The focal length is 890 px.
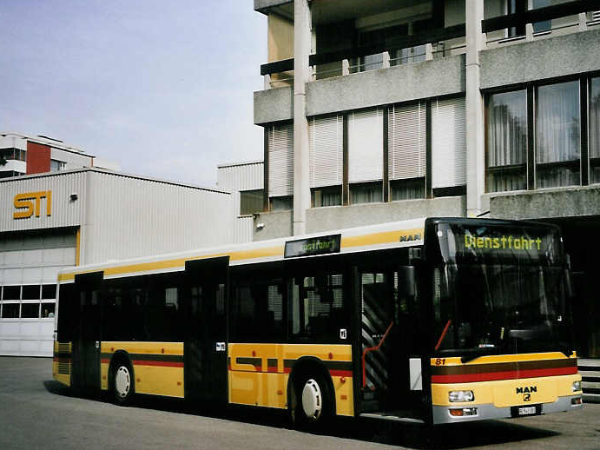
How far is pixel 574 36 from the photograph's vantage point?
18428 mm

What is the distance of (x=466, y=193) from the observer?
65.0 ft

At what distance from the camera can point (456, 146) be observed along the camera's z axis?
65.9 feet

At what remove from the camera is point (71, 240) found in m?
31.2

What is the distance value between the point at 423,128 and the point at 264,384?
9303 mm

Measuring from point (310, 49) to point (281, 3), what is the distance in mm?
1581

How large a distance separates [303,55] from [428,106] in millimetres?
4116

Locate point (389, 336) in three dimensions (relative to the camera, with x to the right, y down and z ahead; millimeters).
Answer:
(1162, 1449, 11539)

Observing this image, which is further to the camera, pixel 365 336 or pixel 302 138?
pixel 302 138

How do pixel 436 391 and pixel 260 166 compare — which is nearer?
pixel 436 391

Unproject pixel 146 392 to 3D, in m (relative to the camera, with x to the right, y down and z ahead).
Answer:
(-2.78, 3.03, 16.18)

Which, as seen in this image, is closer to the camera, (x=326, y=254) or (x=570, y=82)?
(x=326, y=254)

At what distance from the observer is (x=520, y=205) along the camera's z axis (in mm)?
17246

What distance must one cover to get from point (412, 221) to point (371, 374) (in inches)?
83.8

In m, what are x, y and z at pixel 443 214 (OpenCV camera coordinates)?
(3.25, -0.25, 20.11)

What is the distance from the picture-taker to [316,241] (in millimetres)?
12810

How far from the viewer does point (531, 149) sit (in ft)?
62.4

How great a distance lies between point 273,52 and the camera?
23950 millimetres

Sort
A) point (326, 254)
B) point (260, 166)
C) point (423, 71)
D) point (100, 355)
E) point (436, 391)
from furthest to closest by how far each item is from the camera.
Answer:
point (260, 166), point (423, 71), point (100, 355), point (326, 254), point (436, 391)

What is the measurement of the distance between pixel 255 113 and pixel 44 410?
1066cm

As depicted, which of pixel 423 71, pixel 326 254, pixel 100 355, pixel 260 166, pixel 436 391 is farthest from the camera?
pixel 260 166

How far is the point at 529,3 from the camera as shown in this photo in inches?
798

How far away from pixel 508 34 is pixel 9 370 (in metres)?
16.4
